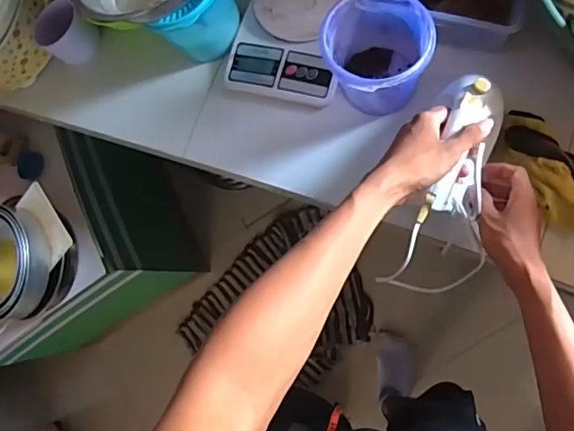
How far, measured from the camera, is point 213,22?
0.67 m

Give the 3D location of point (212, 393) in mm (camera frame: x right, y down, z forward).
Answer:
(-51, 111, 326)

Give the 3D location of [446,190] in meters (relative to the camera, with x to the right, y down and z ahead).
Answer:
(0.168, -0.028, 0.549)

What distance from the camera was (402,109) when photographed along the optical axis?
0.69 meters

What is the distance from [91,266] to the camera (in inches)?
35.51

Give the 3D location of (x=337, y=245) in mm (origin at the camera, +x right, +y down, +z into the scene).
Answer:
(41, 25, 432)

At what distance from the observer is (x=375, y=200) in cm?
46.4

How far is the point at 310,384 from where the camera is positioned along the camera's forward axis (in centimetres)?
136.3

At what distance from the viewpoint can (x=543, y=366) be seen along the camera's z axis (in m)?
0.43

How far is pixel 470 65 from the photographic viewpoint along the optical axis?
2.188ft

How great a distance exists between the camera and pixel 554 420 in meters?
0.40

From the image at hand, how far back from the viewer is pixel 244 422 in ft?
1.10
